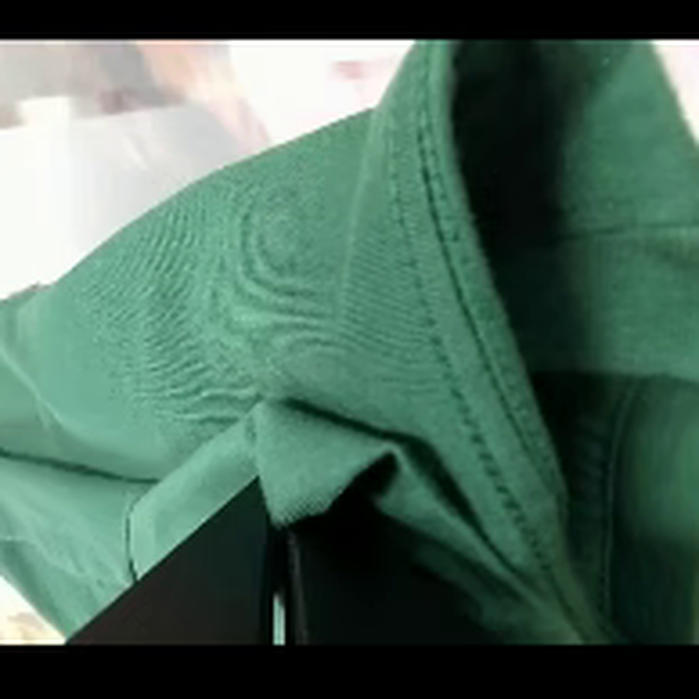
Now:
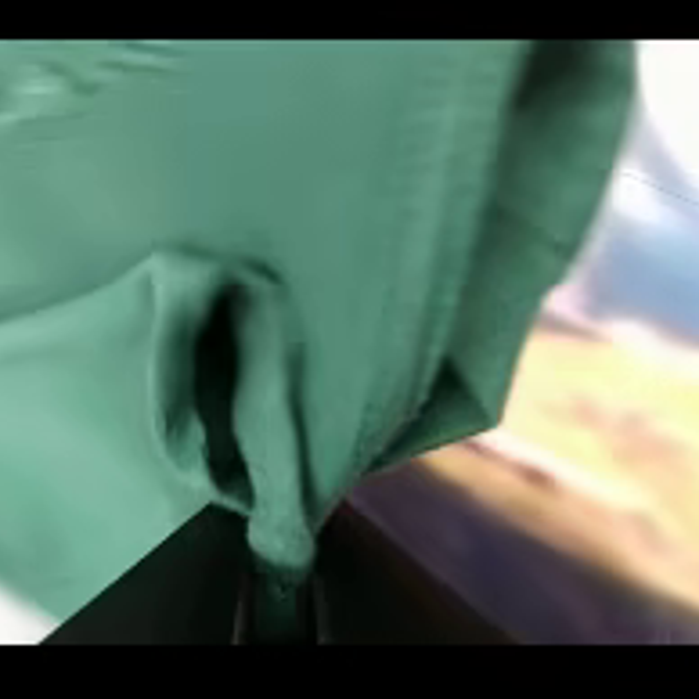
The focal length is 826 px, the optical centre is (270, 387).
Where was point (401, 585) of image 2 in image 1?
on the gripper
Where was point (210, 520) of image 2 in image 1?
on the gripper
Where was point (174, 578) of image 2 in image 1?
on the gripper
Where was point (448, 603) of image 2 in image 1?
on the gripper
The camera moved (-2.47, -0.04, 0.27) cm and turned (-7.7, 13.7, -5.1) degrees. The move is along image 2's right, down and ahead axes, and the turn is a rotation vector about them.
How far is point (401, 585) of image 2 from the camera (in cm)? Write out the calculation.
In image 1: it moves with the camera, so can't triangulate
Depth by eye ~ 11.5 cm
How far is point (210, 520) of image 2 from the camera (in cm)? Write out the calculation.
In image 1: it moves with the camera, so can't triangulate
Depth by eye ~ 13.8 cm
